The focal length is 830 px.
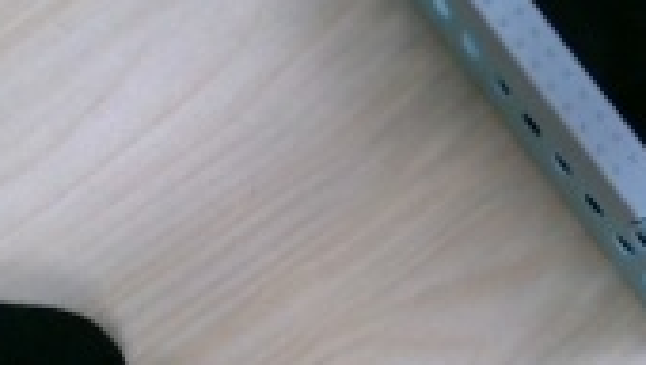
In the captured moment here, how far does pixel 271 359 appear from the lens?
10.14 inches

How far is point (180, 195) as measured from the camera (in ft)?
0.868

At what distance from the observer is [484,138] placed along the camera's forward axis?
0.271 m

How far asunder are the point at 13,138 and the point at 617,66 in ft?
0.602

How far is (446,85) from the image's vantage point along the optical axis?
273mm

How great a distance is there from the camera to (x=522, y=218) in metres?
0.267

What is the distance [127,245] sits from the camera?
0.262 metres

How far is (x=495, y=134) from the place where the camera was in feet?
0.889

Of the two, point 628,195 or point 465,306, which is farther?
point 465,306

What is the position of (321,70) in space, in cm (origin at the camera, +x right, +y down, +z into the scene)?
(-0.1, -3.6, 27.2)

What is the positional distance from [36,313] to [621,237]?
6.98 inches

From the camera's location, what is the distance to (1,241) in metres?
0.261

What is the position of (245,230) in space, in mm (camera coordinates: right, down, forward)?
(-25, 16, 263)

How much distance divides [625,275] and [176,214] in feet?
0.473

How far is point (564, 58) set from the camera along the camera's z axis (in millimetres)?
188

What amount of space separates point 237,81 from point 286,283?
0.067 metres

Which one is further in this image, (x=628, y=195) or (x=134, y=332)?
(x=134, y=332)

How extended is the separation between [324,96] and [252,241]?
0.172 ft

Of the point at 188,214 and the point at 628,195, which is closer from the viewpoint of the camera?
the point at 628,195

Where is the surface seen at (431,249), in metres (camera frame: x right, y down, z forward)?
(0.035, 0.022, 0.265)

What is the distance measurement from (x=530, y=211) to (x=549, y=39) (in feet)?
0.295
